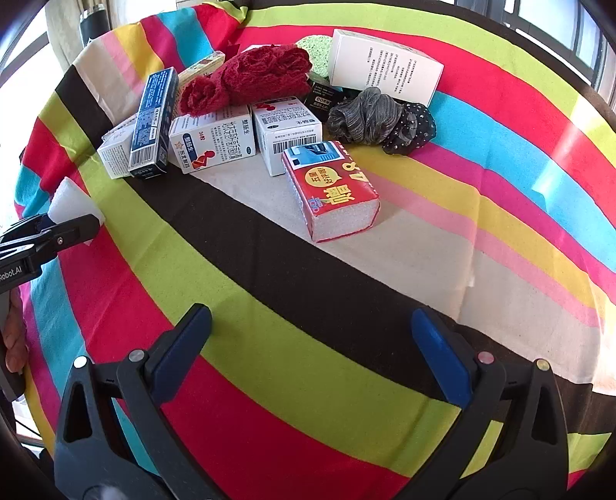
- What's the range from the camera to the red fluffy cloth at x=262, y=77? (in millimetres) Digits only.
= 132
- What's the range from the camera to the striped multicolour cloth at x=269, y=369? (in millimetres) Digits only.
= 104
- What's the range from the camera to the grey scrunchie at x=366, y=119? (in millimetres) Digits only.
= 171
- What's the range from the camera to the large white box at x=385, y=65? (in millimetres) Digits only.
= 153
